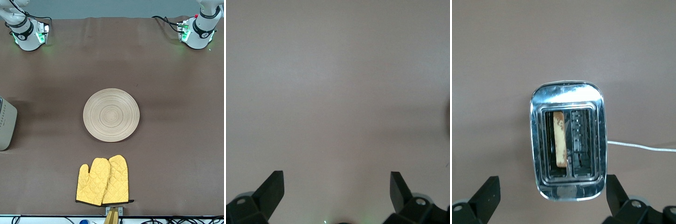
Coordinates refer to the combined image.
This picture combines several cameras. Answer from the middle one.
(1) The spot at pixel [258, 163] is how far from the camera? A rough figure will do. Reply in plain English.
Solution: Its depth is about 0.71 m.
(2) The spot at pixel [425, 97]: more than 1 m from the lens or not? Reply YES or NO.
Solution: NO
(3) quick q: the spot at pixel [251, 127] under 0.28 m from the cam? Reply YES or NO.
Solution: NO
(4) The spot at pixel [258, 163] is how far from the spot at pixel [296, 207]? A rough figure will do. Reply in plain English.
Solution: Around 0.23 m.
